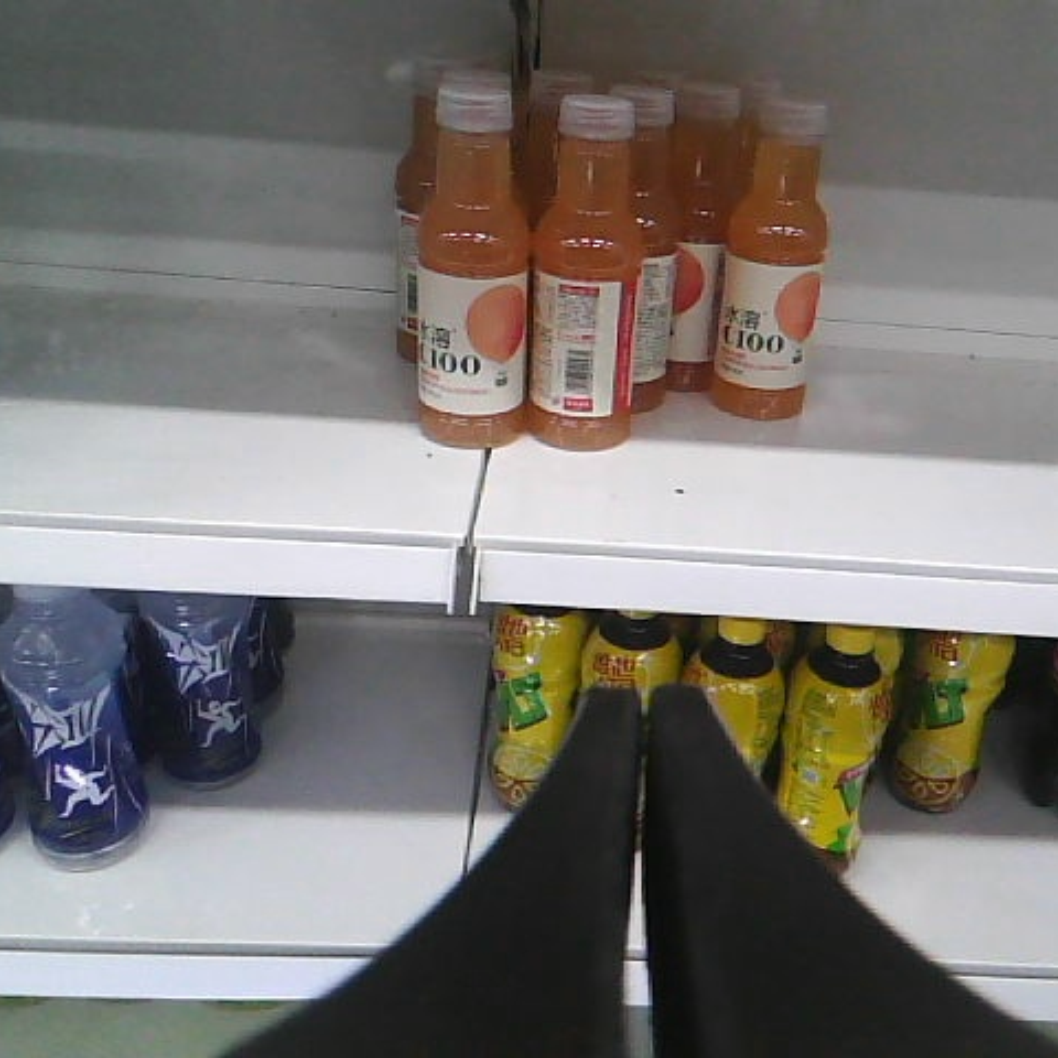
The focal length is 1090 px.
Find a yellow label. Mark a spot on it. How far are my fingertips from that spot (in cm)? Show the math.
Where the fingertips would meet: pixel (646, 763), depth ≈ 12.0 cm
Yellow label: pixel (836, 726), depth ≈ 68.7 cm
Ahead = object depth - fingertip depth = 68.7 - 12.0 = 56.7 cm
Right of the fingertips ≈ 12.0 cm
Down from the fingertips ≈ 11.8 cm
Distance = √(ahead² + right² + down²) = √(56.7² + 12.0² + 11.8²) = 59.1 cm
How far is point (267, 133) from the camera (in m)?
0.784
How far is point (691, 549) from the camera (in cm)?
56.3
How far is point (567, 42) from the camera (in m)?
0.763
